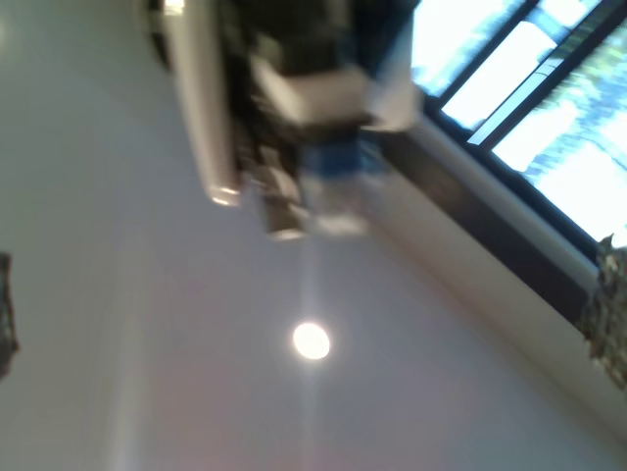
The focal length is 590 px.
Report the depth value at the spot at pixel (491, 161). 2.78 m
Between the spot at pixel (476, 318) and the spot at pixel (228, 383), which is further from where the shot was taken? the spot at pixel (476, 318)
How far off is the spot at pixel (391, 255) from whoever took this picture? 2.34 m
Depth of the spot at pixel (561, 96) from the viewer? 2.61 m
Estimate the distance that separates the spot at pixel (399, 278) and the spot at pixel (616, 451). 1.25 m
The spot at pixel (391, 255) is how far from the spot at pixel (561, 96)? 1.06 m
Measure the straight-line distance from the spot at pixel (228, 383) to the spot at pixel (476, 318). 1.13 m
Estimate depth: the spot at pixel (616, 451). 2.57 m
